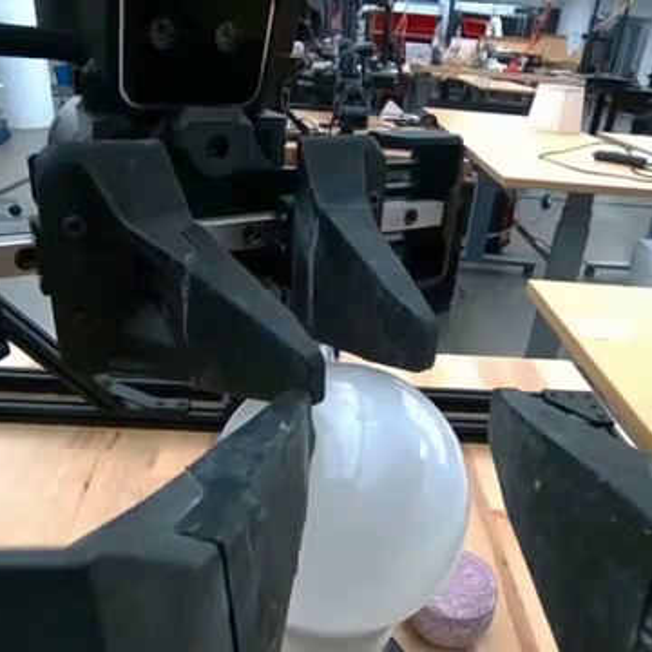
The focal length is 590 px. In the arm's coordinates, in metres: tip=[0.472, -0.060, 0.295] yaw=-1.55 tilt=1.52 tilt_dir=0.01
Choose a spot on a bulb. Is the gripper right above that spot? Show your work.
Bulb: at (375, 489)
Spot straight below the gripper: (395, 485)
Gap right in the picture ≈ -0.003 m
Gap up in the picture ≈ 0.000 m
Picture right, in the arm's axes = (cos(yaw), sin(yaw)) = (cos(-1.55), sin(-1.55)) = (0.021, -1.000)
Picture up, in the arm's axes = (-sin(yaw), cos(yaw)) = (1.000, 0.021)
Move = gap right × picture right + gap up × picture up = -0.003 × (0.021, -1.000) + 0.000 × (1.000, 0.021) = (0.000, 0.003) m
Target = tip + move = (0.472, -0.060) + (0.000, 0.003) = (0.472, -0.057) m
Distance to move = √(0.000² + 0.003²) = 0.003 m
Lined up (within 0.02 m)? 0.003 < 0.02, so yes
